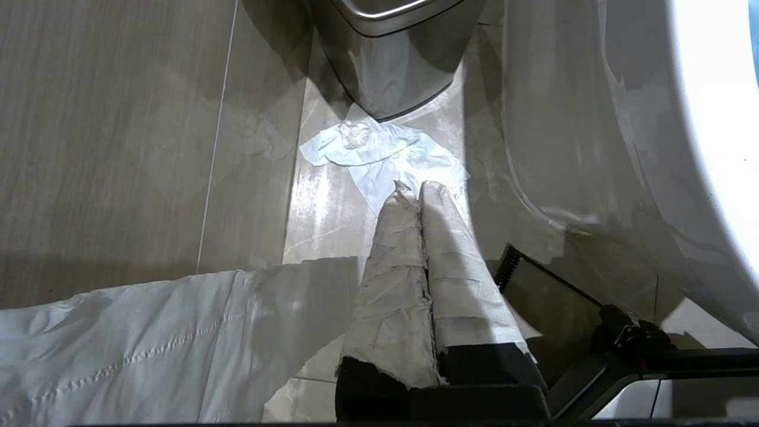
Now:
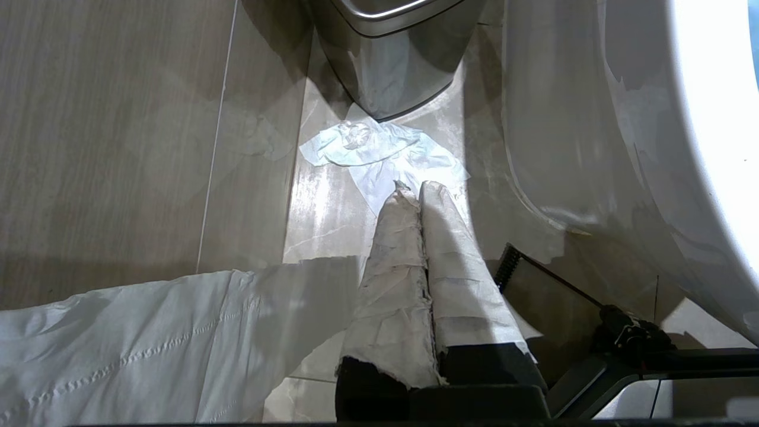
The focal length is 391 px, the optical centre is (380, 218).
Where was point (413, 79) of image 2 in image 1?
[413, 79]
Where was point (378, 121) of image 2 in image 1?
[378, 121]
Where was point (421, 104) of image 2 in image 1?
[422, 104]
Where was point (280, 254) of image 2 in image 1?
[280, 254]
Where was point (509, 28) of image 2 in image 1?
[509, 28]
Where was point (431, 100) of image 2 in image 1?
[431, 100]
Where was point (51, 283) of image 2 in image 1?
[52, 282]
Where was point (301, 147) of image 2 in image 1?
[301, 147]
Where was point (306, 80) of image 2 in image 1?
[306, 80]
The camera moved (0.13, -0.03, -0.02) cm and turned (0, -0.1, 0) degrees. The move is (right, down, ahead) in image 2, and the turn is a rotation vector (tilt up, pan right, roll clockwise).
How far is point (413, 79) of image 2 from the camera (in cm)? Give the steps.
Match in image 1: (413, 79)
Lens distortion: small
Without the rotation = (413, 79) rotated by (0, 0.1, 0) degrees = (414, 79)
Parallax in x = 414 - 413 = 1 px, too small to triangulate
Estimated depth ~ 52.0 cm
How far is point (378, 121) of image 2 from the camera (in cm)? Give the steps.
Match in image 1: (378, 121)
Lens distortion: small
Without the rotation = (378, 121) rotated by (0, 0.1, 0) degrees = (379, 121)
Parallax in x = 379 - 378 = 1 px, too small to triangulate
Estimated depth ~ 64.5 cm
